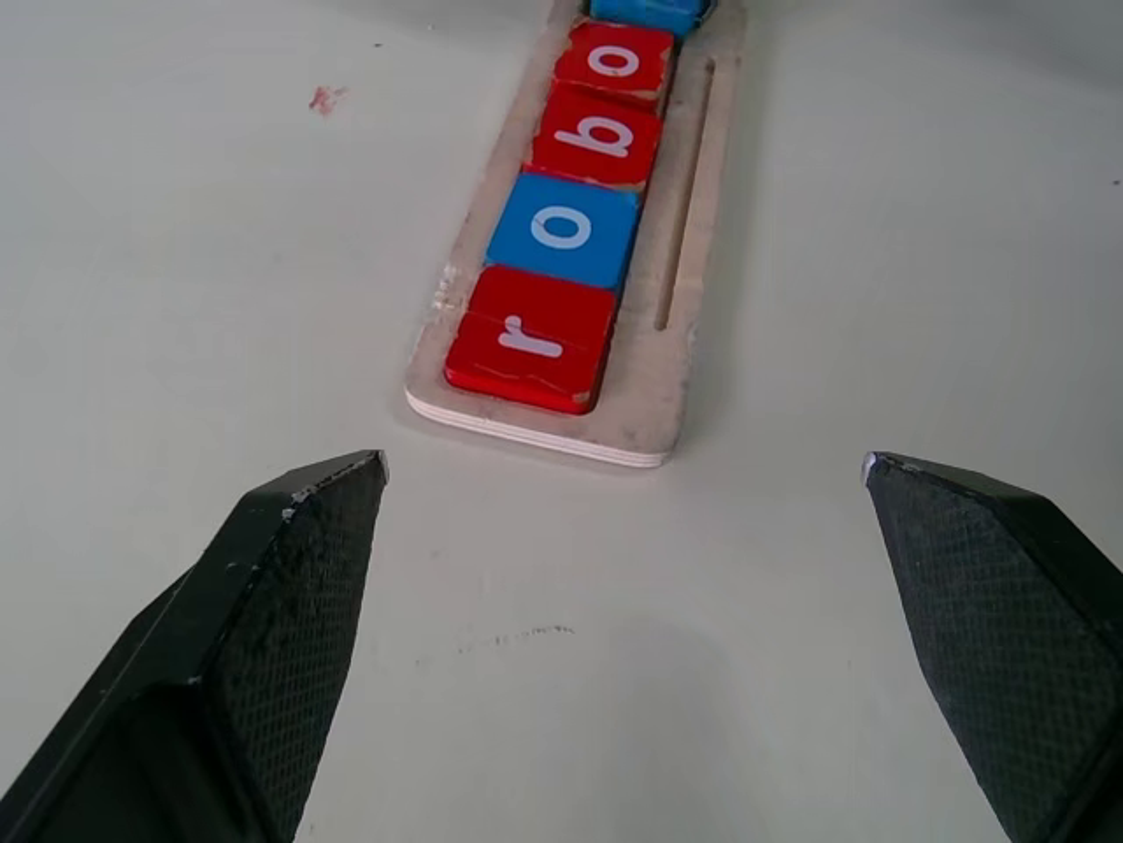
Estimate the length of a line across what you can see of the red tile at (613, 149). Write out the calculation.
True size ≈ 3.1 cm
Endpoints: (539, 124), (654, 163)
Apparent size = √((654 - 539)² + (163 - 124)²) = 121 px
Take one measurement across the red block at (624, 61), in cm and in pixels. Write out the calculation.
True size ≈ 2.9 cm
Endpoints: (570, 45), (671, 75)
Apparent size = √((671 - 570)² + (75 - 45)²) = 105 px
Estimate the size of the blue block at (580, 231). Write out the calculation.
True size ≈ 3.0 cm
Endpoints: (502, 214), (631, 243)
Apparent size = √((631 - 502)² + (243 - 214)²) = 132 px
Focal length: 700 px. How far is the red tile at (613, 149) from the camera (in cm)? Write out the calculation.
Distance from the camera = focal length × true size / apparent size = 700 × 3.1 / 121 = 17.9 cm
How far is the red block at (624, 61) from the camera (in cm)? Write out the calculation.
Distance from the camera = focal length × true size / apparent size = 700 × 2.9 / 105 = 19.3 cm
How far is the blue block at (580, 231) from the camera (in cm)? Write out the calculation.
Distance from the camera = focal length × true size / apparent size = 700 × 3.0 / 132 = 15.9 cm
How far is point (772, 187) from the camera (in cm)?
18.0
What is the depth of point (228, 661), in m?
0.058
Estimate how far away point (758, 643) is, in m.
0.127
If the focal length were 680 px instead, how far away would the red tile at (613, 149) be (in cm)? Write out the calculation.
Distance from the camera = focal length × true size / apparent size = 680 × 3.1 / 121 = 17.4 cm
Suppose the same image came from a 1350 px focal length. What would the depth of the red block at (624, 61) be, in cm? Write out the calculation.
Distance from the camera = focal length × true size / apparent size = 1350 × 2.9 / 105 = 37.3 cm
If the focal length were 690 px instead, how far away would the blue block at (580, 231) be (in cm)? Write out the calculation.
Distance from the camera = focal length × true size / apparent size = 690 × 3.0 / 132 = 15.7 cm
